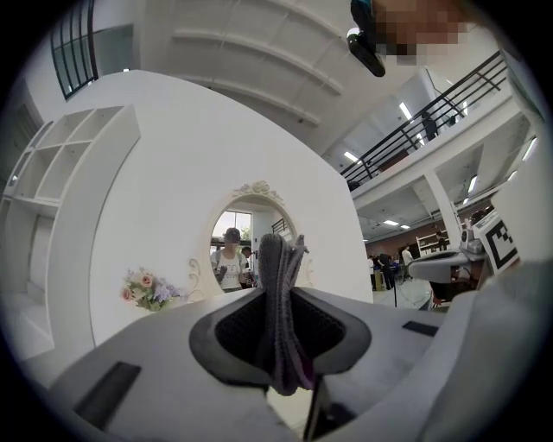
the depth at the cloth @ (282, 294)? Somewhere near 0.097 meters.
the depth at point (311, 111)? Somewhere near 3.765 meters.
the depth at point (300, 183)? Somewhere near 0.976 meters.
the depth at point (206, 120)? Somewhere near 0.797 meters.
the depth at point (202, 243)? Somewhere near 0.518 meters.
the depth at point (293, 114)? Somewhere near 3.782 meters.
